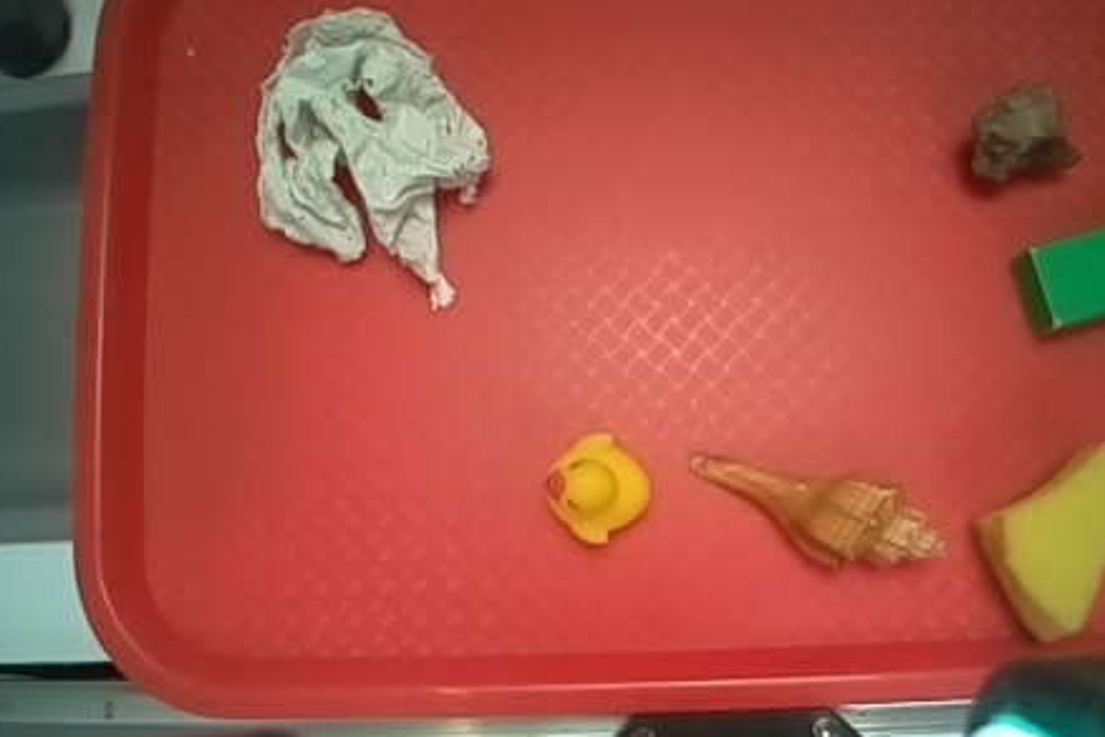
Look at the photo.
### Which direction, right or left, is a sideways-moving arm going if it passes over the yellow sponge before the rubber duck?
Left

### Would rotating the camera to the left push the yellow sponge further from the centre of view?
Yes

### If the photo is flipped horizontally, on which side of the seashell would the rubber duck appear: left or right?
Right

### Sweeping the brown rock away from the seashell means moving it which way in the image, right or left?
Right

